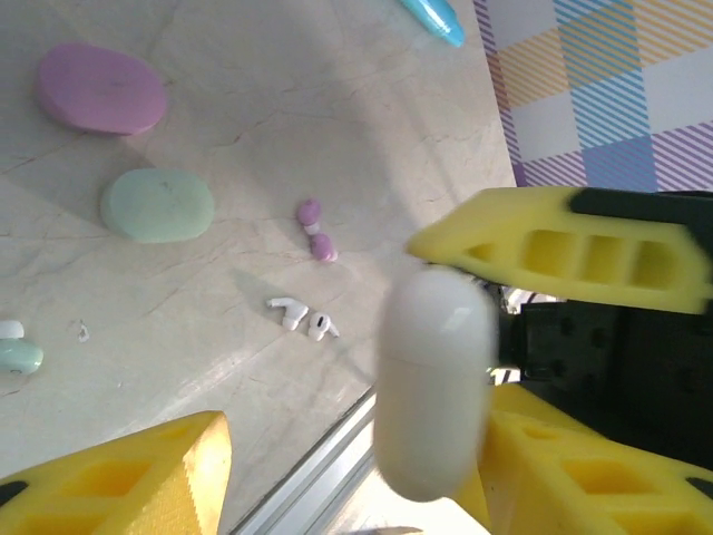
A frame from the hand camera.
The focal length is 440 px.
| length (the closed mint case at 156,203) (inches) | 2.4 |
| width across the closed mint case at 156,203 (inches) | 1.6 |
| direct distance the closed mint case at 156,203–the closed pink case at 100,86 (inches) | 2.5 |
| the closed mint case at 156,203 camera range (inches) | 9.3 |
